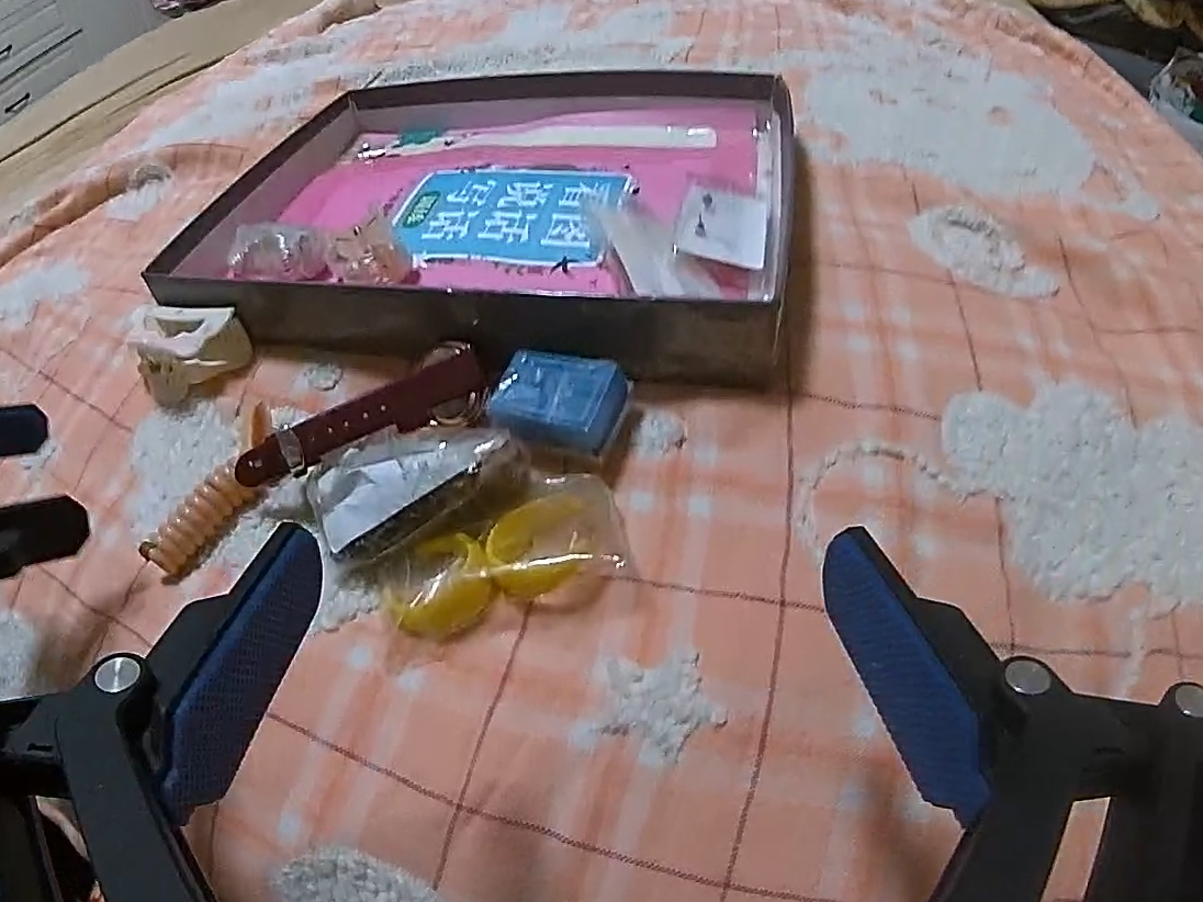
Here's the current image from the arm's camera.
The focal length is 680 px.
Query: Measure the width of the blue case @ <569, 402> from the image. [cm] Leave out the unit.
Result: 3.2
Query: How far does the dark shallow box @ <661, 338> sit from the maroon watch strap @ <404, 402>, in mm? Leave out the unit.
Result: 93
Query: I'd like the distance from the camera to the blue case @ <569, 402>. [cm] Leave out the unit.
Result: 22.3
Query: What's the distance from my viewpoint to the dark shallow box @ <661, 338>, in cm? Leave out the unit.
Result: 23.2
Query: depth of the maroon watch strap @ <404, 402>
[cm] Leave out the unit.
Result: 23.3
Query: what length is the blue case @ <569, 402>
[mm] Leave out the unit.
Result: 45
